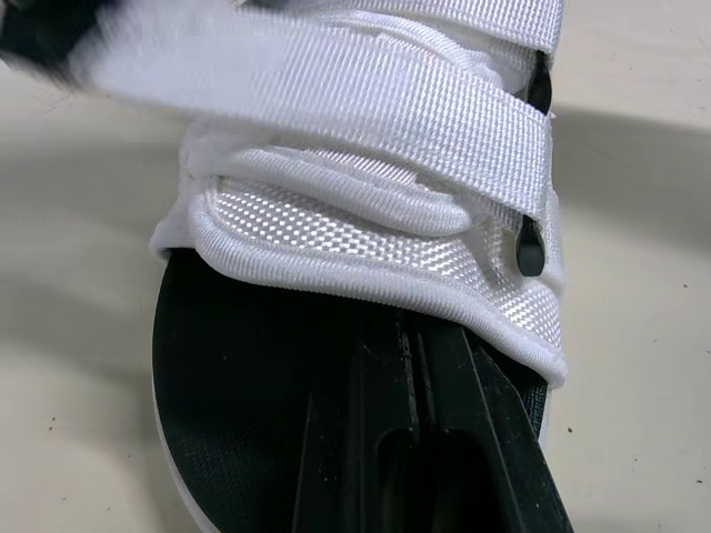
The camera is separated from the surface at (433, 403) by 0.060m.
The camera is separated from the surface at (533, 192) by 0.076m.
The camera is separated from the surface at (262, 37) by 0.075m.
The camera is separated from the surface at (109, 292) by 0.114m.
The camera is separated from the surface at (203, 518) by 0.079m.
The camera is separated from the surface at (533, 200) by 0.075m.
